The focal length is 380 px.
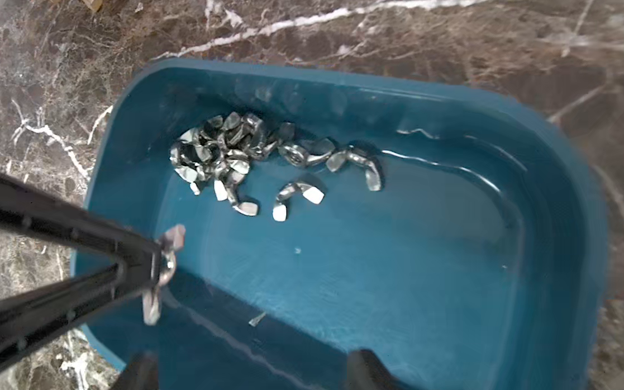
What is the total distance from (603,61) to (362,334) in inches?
6.70

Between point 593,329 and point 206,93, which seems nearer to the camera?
point 593,329

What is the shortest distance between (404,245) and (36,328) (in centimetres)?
17.4

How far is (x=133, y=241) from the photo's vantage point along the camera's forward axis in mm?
122

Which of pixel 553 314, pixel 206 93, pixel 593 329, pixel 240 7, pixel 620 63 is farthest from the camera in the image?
pixel 240 7

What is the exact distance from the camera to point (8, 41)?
395 millimetres

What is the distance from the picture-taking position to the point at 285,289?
0.236m

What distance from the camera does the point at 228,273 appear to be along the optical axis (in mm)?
251

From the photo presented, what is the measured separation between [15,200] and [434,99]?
5.89 inches

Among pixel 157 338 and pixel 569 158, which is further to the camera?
pixel 157 338

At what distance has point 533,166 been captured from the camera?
6.67 inches

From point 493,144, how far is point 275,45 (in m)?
0.154

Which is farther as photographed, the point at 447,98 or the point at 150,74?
the point at 150,74

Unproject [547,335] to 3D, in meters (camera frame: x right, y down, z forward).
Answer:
(0.086, 0.048, 0.165)

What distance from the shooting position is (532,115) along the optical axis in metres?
0.145

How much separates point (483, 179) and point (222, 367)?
17.0cm

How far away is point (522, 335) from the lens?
19.1 centimetres

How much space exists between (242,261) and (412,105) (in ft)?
0.463

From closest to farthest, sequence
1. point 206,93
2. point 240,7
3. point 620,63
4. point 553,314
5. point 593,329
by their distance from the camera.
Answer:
1. point 593,329
2. point 553,314
3. point 620,63
4. point 206,93
5. point 240,7

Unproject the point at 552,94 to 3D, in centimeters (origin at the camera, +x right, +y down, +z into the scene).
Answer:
(11.4, -4.7, 20.5)

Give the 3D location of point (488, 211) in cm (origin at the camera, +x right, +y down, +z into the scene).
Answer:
(8.4, 0.6, 20.6)

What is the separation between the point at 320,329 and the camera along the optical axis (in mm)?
226

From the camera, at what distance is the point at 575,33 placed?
20.5cm
